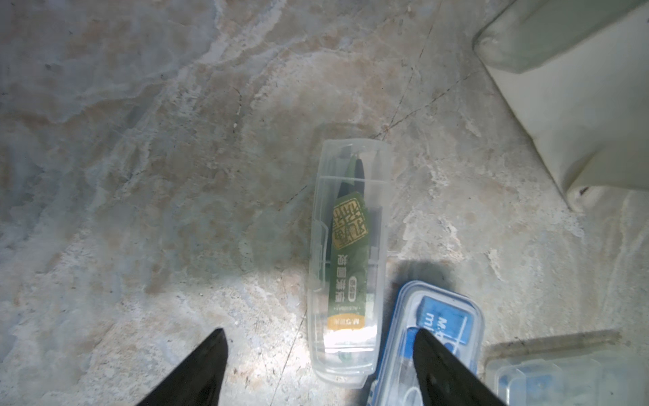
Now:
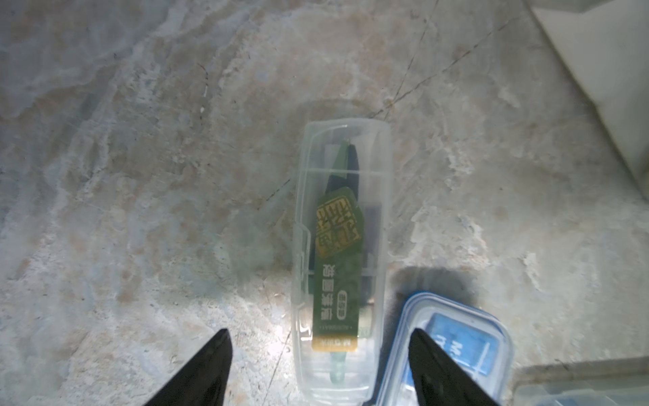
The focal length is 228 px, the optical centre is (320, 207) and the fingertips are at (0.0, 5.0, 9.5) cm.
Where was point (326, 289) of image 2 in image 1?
[340, 275]
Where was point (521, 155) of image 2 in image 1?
[483, 172]
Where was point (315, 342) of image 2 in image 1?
[330, 322]
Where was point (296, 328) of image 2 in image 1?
[313, 311]
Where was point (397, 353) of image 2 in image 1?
[395, 330]
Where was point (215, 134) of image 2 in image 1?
[245, 146]
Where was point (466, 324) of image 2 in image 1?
[449, 304]
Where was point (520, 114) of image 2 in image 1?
[481, 141]
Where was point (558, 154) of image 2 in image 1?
[509, 173]
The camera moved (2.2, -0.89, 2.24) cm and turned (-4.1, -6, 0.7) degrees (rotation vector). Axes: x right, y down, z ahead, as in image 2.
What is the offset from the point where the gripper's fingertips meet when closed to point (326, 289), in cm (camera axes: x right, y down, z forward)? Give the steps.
Match in image 1: (340, 275)
Lens distortion: small
Corrected for the turn = (340, 275) rotated by (4.1, 6, -0.7) degrees = (365, 258)
Disparity in x = 365 − 326 = 39 px
Pixels from centre = 365 − 320 = 45 px
Depth = (focal length × move right − pixels from centre × move ahead) / disparity = (228 × 2.2 − 45 × 2.24) / 39 = (501.6 − 100.8) / 39 = 400.8 / 39 = 10.3 cm
Right of the camera ≈ 0.3 cm
Down from the camera ≈ 3.5 cm
From the fingertips = (right, down, depth) − fingertips = (0.3, 3.5, 10.3) − (0.0, 5.0, 9.5) = (0.3, -1.5, 0.8) cm
Is that point where the fingertips would close? maybe
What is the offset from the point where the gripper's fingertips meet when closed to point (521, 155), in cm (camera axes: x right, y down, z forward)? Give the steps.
Match in image 1: (483, 172)
Lens distortion: small
Corrected for the turn = (483, 172) rotated by (4.1, 6, -0.7) degrees = (524, 149)
Disparity in y = 149 − 155 = -6 px, too small to triangulate
Estimated depth ≈ 12.4 cm
Right of the camera ≈ 11.0 cm
Down from the camera ≈ -2.6 cm
From the fingertips = (right, down, depth) − fingertips = (11.0, -2.6, 12.4) − (0.0, 5.0, 9.5) = (11.0, -7.6, 2.9) cm
Is that point where the fingertips would close? no
